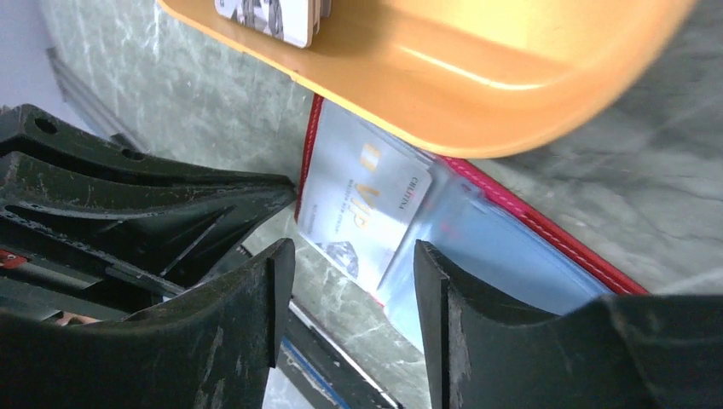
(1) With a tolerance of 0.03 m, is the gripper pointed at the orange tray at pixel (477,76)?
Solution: No
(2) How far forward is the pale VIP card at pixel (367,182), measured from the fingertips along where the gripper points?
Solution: 0.03 m
